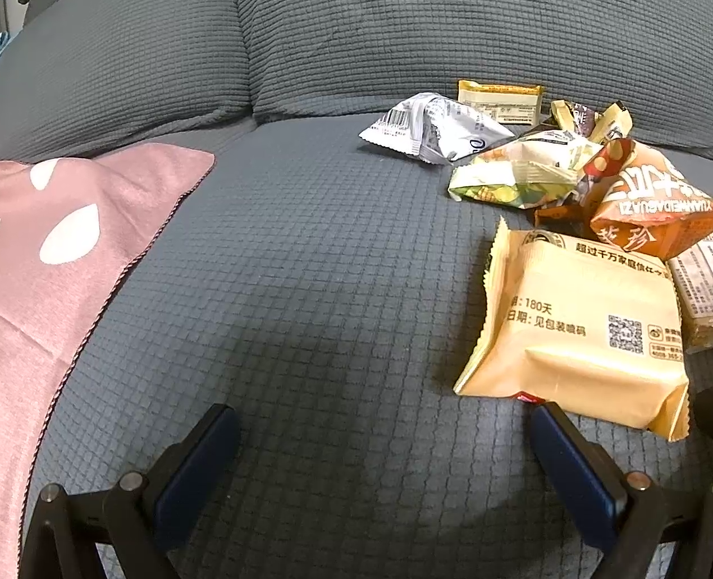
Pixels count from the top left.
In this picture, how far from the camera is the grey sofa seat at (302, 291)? 0.152 metres
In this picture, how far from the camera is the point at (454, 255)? 0.157 metres
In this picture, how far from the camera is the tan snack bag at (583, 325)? 0.093 metres
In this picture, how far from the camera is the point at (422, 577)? 0.071 metres
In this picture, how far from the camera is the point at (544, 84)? 0.255 metres
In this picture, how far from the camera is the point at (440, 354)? 0.122 metres
